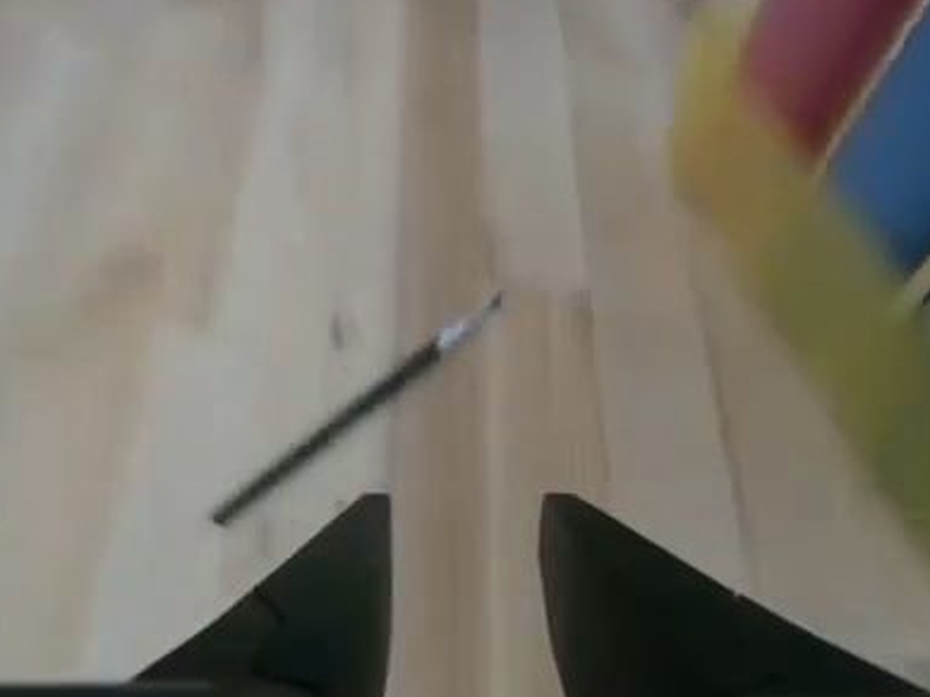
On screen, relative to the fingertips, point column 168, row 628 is lower.
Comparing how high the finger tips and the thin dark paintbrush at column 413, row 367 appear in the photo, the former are lower.
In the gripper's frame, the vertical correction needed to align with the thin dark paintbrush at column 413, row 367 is 4.0 centimeters down.
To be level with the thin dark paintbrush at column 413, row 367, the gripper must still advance 18.5 centimeters.
